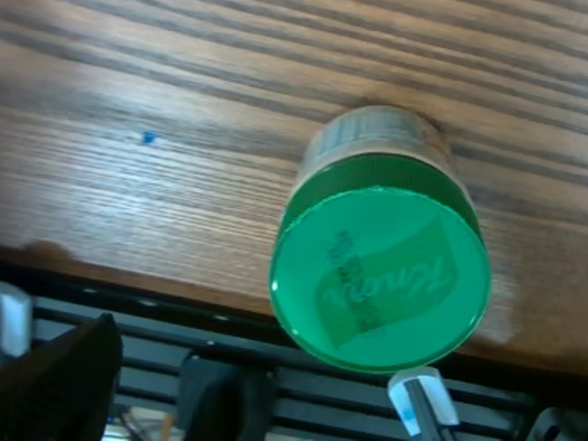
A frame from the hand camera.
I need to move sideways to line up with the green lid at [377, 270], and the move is 5 mm to the right.
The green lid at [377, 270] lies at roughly 146 mm from the camera.
